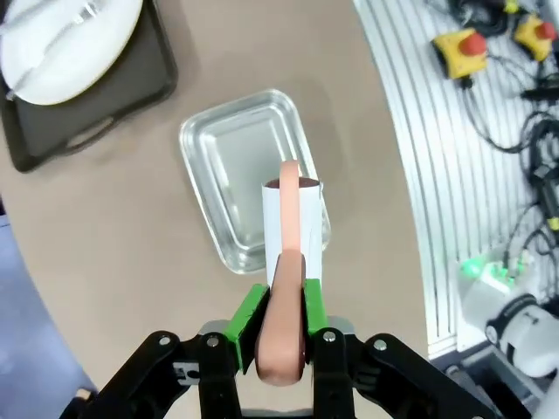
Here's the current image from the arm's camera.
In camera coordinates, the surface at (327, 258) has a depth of 41.0cm.
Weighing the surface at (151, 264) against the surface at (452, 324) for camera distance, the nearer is the surface at (151, 264).
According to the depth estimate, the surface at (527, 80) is 48.5cm from the camera.
